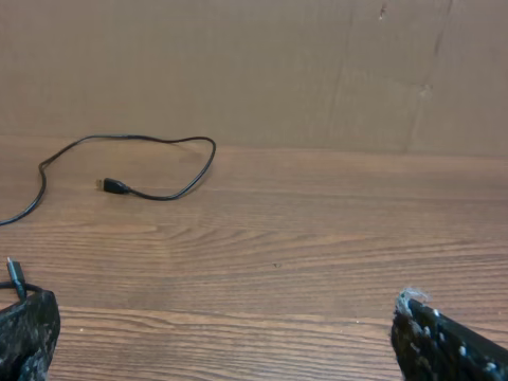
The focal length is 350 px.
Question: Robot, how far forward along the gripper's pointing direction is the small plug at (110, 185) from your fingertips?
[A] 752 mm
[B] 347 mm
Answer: B

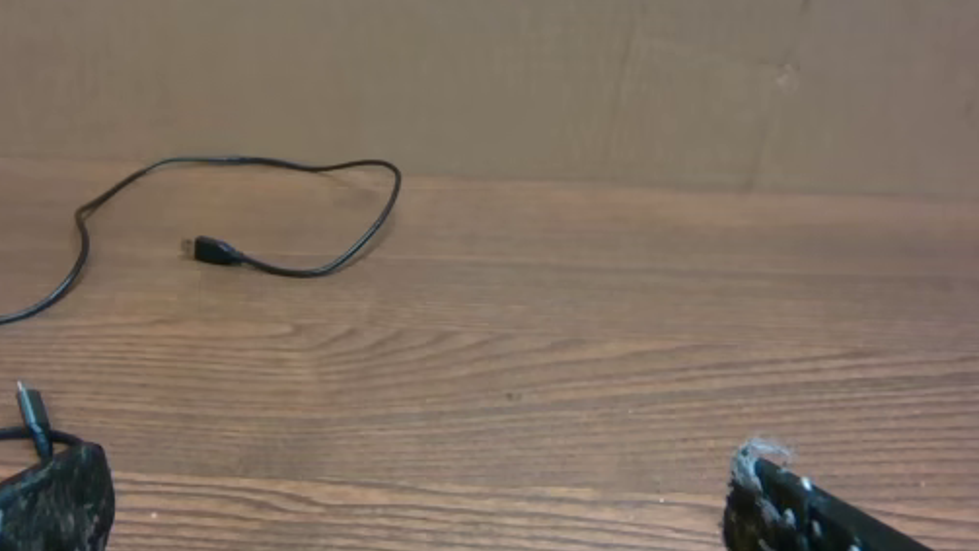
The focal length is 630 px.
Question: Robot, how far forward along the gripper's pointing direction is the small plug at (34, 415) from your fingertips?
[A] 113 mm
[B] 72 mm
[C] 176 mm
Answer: C

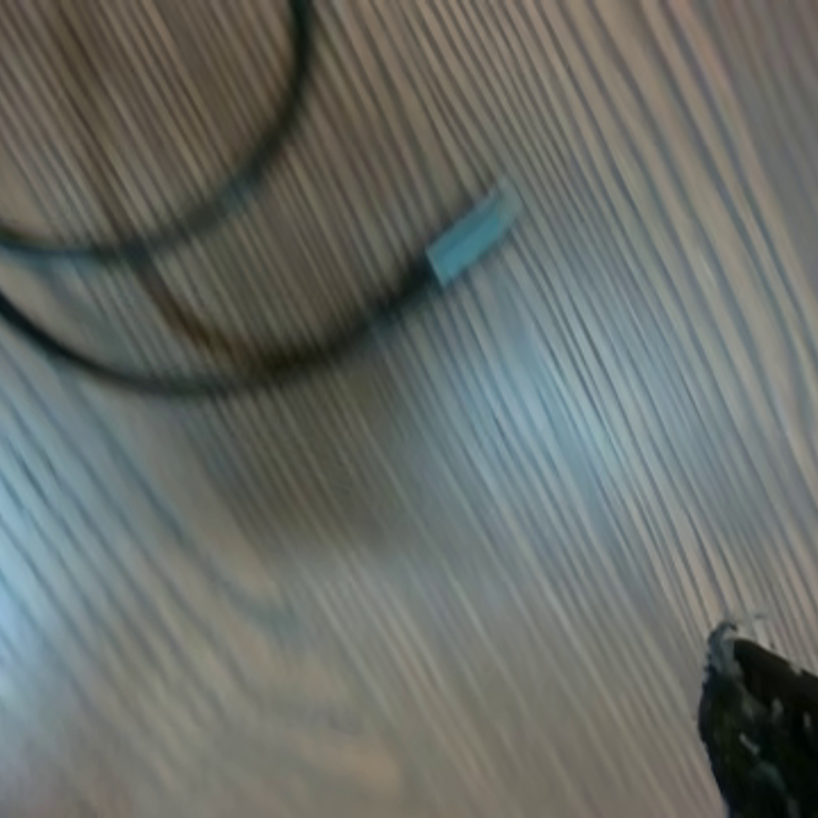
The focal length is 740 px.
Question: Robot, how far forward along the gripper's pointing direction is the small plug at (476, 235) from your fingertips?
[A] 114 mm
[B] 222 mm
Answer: A

